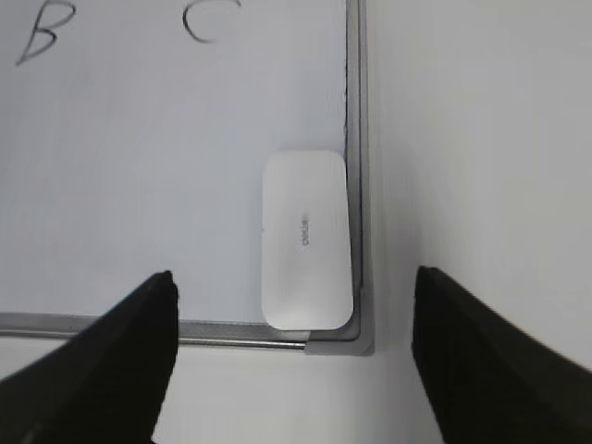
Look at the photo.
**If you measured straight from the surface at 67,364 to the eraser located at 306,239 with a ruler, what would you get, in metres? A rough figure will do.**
Approx. 0.26 metres

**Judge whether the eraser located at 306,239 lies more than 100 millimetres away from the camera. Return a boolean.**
True

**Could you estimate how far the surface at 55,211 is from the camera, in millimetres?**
Approx. 362 millimetres

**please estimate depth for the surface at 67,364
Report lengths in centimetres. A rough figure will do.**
Approx. 8 centimetres

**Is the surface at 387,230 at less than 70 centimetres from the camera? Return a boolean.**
True

